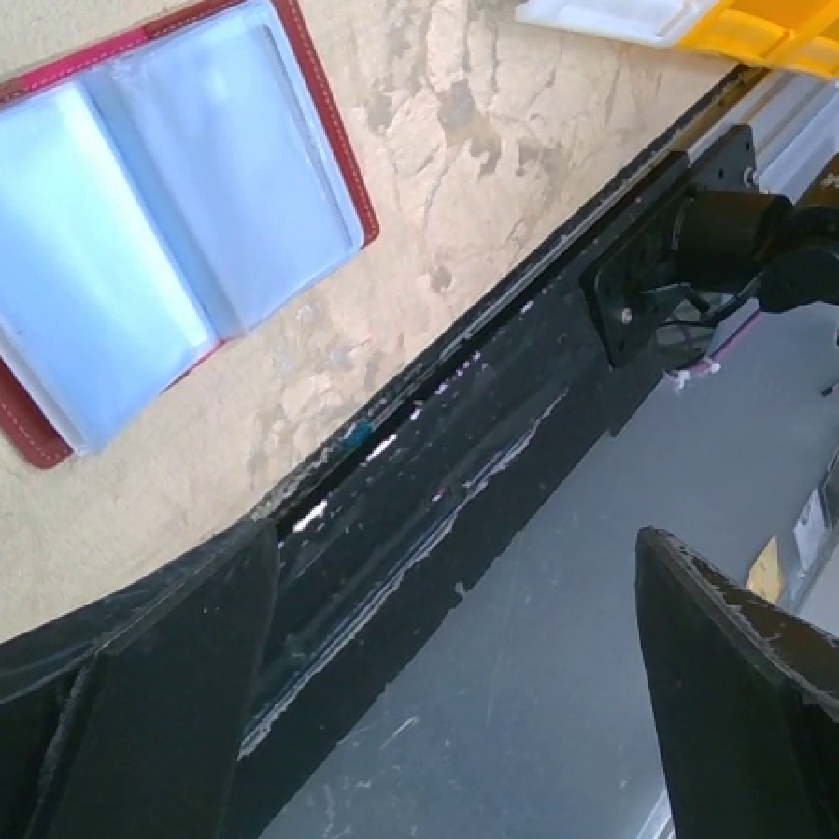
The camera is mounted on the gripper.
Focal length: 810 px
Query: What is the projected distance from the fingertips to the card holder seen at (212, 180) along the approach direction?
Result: Estimated 0.155 m.
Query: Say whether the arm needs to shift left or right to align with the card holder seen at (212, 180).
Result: That's left.
